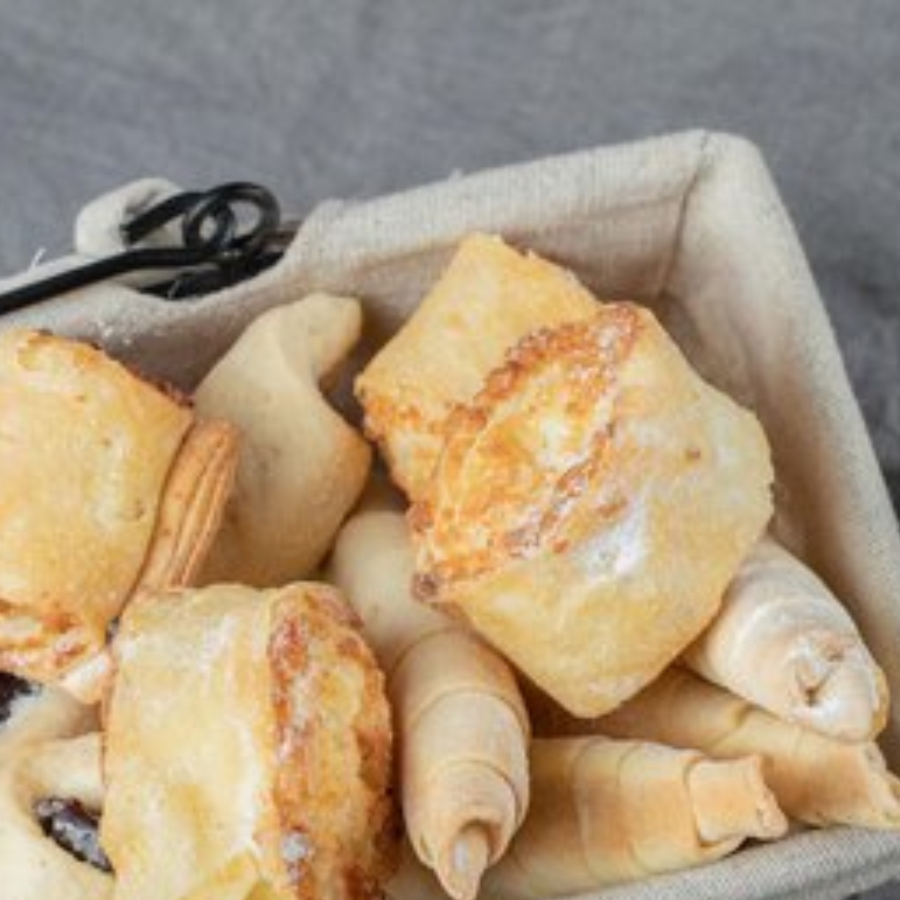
Prompt: Give the depth of the white cloth liner near (386,260) relative to the camera. No need to be exact.
Response: 86 centimetres

Prompt: Say whether the point at (618,68) sits closer to the lens than the point at (57,439) does. Reply YES or NO.
Response: NO

Prompt: What's the depth of the flaky pastry near (593,506) in this frame? No need to be exact.
Response: 77 centimetres

Prompt: Give me the direct distance from the flaky pastry near (593,506) to the black metal basket frame near (183,274). No need to be exact.
Response: 14 centimetres

Prompt: From this vantage point, how far off is the black metal basket frame near (183,274)? No need to be exact.
Response: 86 centimetres

Prompt: Given 150 centimetres, is the point at (253,614) nearer the camera than that? Reply YES or NO.
Response: YES

